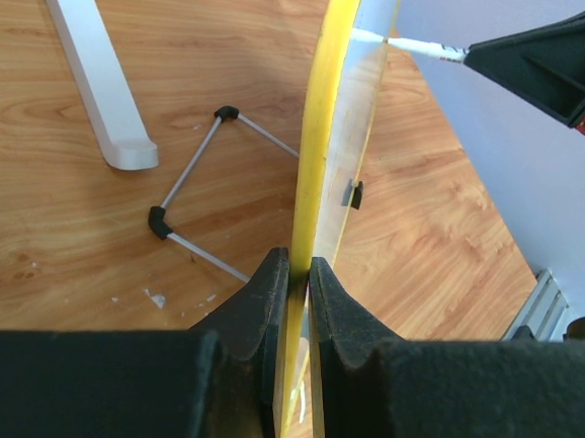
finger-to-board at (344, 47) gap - 0.08 meters
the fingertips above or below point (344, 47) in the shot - below
